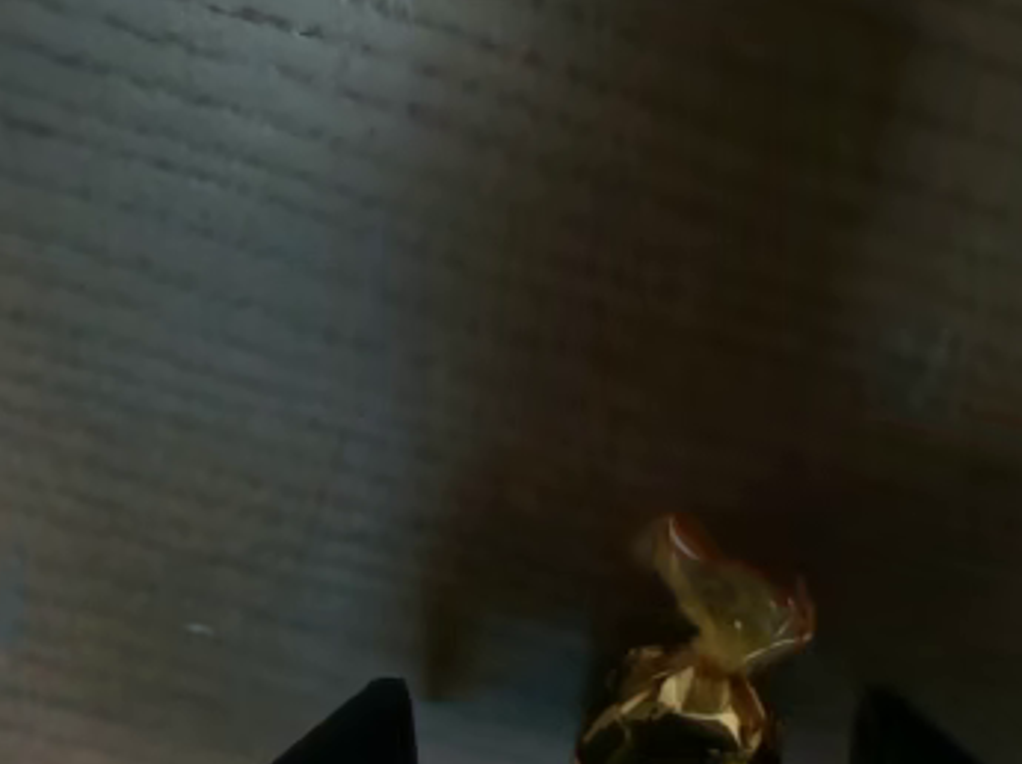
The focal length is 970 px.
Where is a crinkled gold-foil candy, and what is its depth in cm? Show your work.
Position in the image: (673, 759)
Opposite edges: (605, 706), (774, 737)
Size in pixels = √((774 - 605)² + (737 - 706)²) = 172 px
True size ≈ 1.7 cm
Distance = focal length × true size / size in pixels = 970 × 1.7 / 172 = 9.6 cm
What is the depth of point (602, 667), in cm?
10.6
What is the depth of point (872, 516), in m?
0.101
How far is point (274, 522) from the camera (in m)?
0.100
